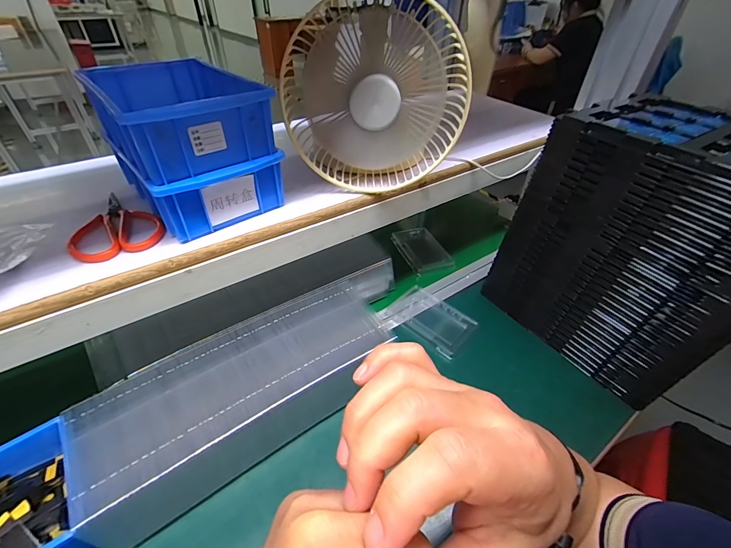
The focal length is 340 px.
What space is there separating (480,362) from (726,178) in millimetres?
337

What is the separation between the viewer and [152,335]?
0.426 meters

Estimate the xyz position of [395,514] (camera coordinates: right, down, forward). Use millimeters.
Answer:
(10, 78, 111)

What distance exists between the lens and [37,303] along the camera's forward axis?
27.8cm

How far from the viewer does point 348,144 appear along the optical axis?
1.380 ft

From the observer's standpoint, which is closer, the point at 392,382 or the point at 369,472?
the point at 369,472

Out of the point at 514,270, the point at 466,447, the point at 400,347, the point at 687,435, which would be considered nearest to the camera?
the point at 466,447

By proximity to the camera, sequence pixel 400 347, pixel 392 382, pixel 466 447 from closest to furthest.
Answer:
pixel 466 447, pixel 392 382, pixel 400 347

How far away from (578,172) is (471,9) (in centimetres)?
82.5

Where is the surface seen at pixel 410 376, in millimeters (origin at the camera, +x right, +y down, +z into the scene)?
(20, 46, 152)

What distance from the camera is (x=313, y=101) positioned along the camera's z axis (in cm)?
40.3

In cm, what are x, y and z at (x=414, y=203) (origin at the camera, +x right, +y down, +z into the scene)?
(6.9, -9.9, 48.4)

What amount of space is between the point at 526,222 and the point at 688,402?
4.642ft

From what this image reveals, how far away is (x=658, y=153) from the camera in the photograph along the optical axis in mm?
356

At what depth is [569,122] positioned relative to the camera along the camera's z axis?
41.2 centimetres

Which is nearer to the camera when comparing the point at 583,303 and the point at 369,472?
the point at 369,472

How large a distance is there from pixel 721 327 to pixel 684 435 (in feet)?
1.558

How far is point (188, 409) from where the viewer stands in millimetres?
356

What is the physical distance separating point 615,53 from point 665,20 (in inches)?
2.47

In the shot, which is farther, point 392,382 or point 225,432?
point 225,432

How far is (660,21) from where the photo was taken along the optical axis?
46.8 cm

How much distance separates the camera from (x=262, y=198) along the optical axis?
1.223 ft

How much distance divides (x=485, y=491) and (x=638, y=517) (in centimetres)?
24.9
